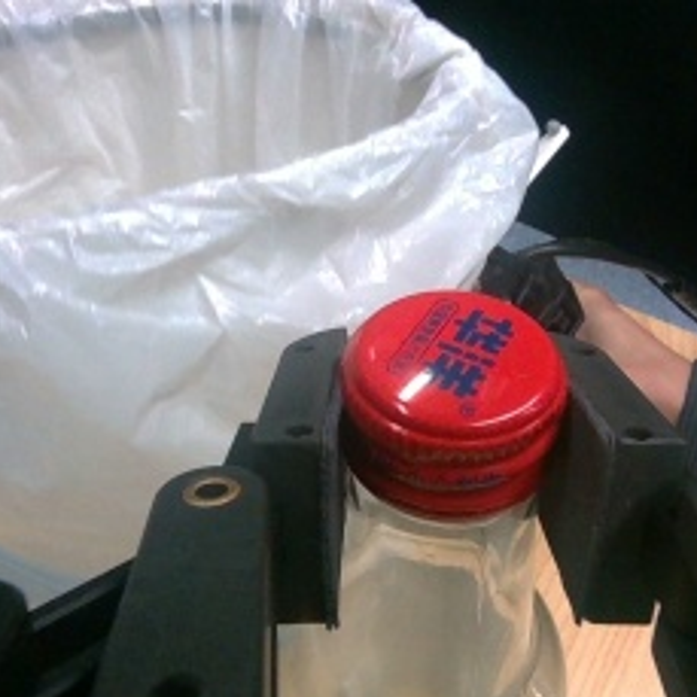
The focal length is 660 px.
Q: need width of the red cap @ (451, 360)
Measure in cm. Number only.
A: 2.9
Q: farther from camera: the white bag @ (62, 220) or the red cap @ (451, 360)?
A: white bag
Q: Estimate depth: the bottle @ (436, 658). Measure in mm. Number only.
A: 102
